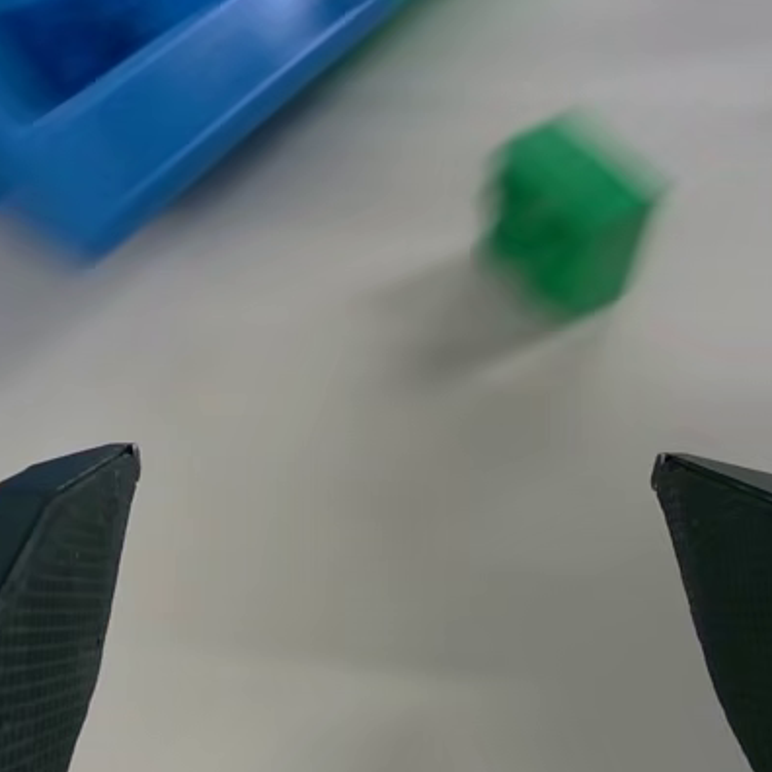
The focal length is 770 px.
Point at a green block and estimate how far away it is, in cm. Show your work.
Position in the image: (572, 195)
Edges: (493, 185), (639, 239)
Size in the image = sqrt((639 - 493)^2 + (239 - 185)^2) = 156 px
True size ≈ 3.5 cm
Distance from the camera = focal length * true size / size in the image = 770 * 3.5 / 156 = 17.3 cm
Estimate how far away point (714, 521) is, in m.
0.088
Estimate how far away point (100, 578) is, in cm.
8.6
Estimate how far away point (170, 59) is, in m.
0.169
